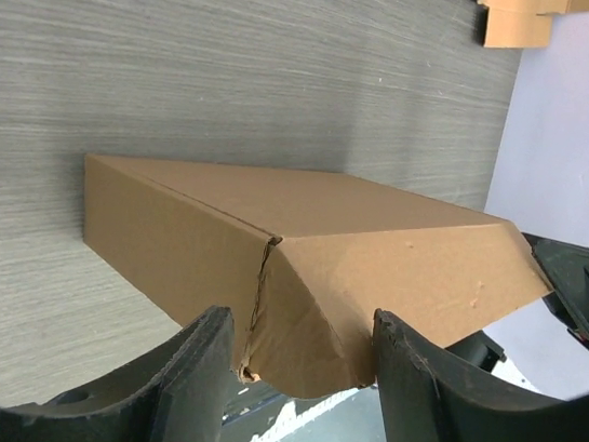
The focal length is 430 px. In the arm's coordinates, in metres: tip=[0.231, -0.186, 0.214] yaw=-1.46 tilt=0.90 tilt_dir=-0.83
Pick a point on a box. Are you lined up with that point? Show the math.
Box: at (306, 251)
Going straight down, the gripper lands at: (290, 308)
Offset right in the image: about 0.013 m
Offset up in the image: about 0.017 m
Image right, in the arm's axes = (cos(yaw), sin(yaw)) = (cos(-1.46), sin(-1.46)) = (0.111, -0.994)
Image up, in the arm's axes = (-sin(yaw), cos(yaw)) = (0.994, 0.111)
Move = offset right * image right + offset up * image up = 0.013 * (0.111, -0.994) + 0.017 * (0.994, 0.111) = (0.018, -0.011) m
New position = tip + move = (0.231, -0.186) + (0.018, -0.011) = (0.249, -0.197) m
Length of the move = sqrt(0.018^2 + (-0.011)^2) = 0.021 m
Lined up (within 0.02 m)? 0.021 >= 0.02, so no
